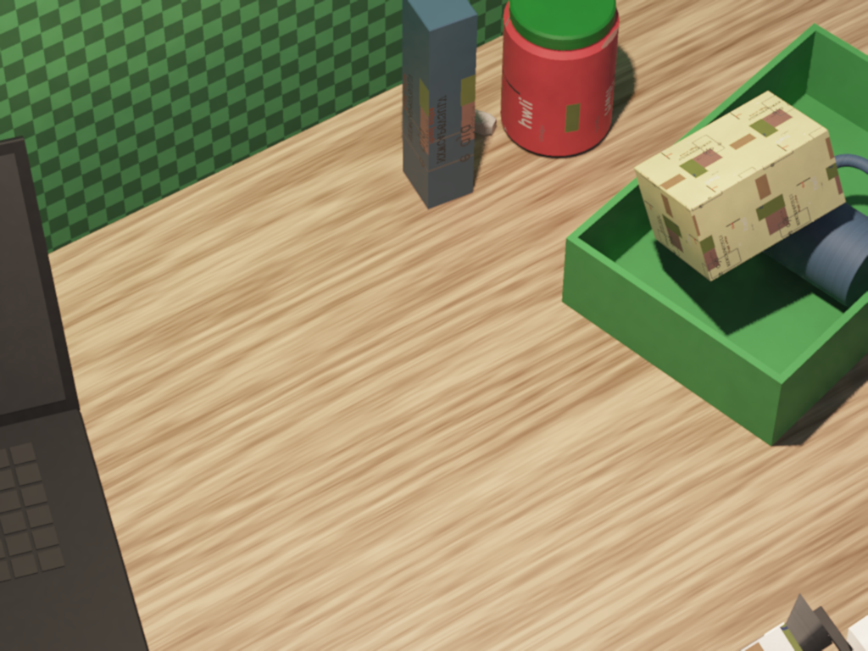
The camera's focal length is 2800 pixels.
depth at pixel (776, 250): 7 ft
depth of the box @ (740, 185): 7 ft
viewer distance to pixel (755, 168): 7 ft
